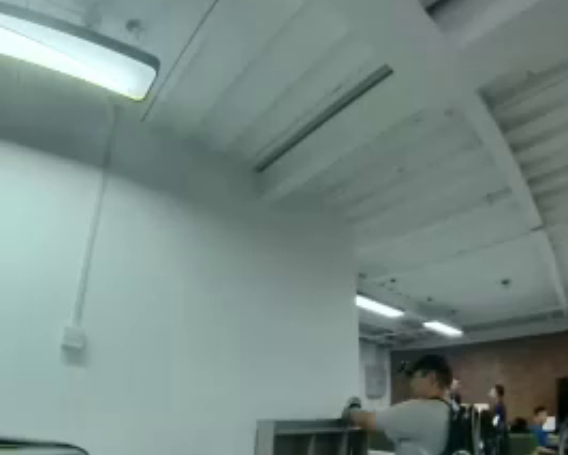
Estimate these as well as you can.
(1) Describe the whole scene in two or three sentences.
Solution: This is a tilted, upward view of an indoor space with a large plain white wall, a pale ceiling and long ceiling lights. At the lower right, a person in a grey top and dark headwear reaches toward a grey piece of furniture. Behind them, a few other people can be seen in front of a brown wall.
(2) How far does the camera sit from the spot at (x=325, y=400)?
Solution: 1.94m.
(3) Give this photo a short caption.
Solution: Person reaching toward grey furniture indoors
